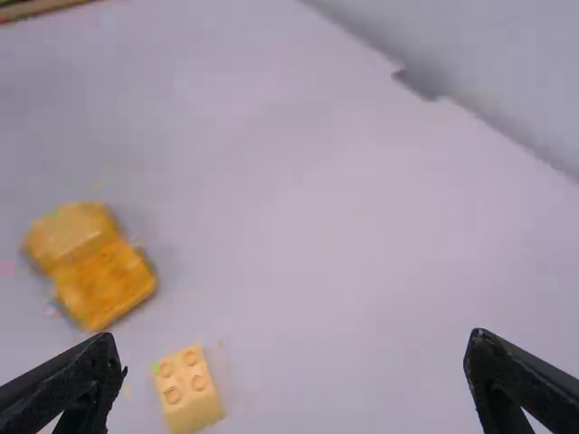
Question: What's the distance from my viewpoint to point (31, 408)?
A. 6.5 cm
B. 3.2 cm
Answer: A

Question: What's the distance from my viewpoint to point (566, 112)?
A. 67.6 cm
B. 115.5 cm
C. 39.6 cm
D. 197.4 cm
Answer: C

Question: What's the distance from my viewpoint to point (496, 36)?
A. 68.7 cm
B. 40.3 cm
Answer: B

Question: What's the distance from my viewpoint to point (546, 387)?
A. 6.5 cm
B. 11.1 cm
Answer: A

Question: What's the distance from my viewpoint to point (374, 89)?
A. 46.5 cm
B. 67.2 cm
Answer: A

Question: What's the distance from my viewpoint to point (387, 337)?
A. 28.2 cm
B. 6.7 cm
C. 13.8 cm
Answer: A

